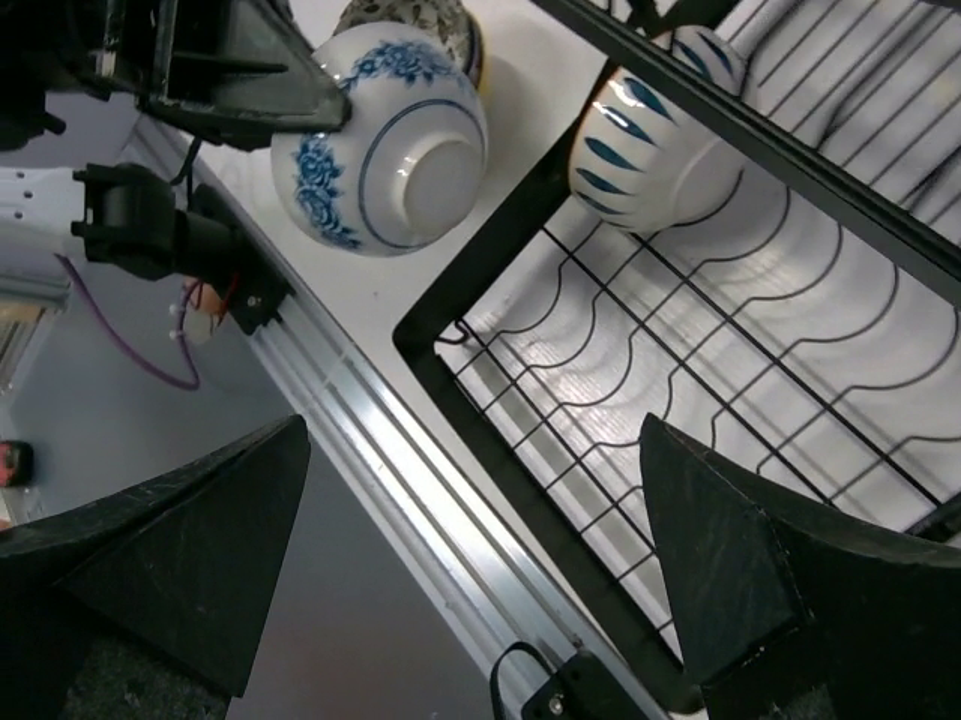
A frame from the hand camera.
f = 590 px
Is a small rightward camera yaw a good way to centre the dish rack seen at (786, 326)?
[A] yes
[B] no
A
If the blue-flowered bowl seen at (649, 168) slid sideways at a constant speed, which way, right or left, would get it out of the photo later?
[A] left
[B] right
A
